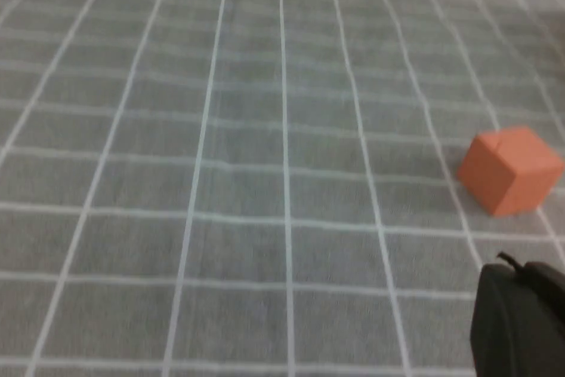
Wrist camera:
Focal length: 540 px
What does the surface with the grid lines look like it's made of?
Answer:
Grey woven fabric or cloth
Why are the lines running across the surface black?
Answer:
They aren't black; they're white or pale.
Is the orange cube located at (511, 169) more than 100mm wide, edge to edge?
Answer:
no
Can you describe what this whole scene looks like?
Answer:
A grey surface marked with a grid of pale, slightly wavy lines fills most of the view. A single orange block sits toward the right side, and part of a dark object, probably the gripper, pokes in at the lower right corner. The rest of the surface is mostly empty.
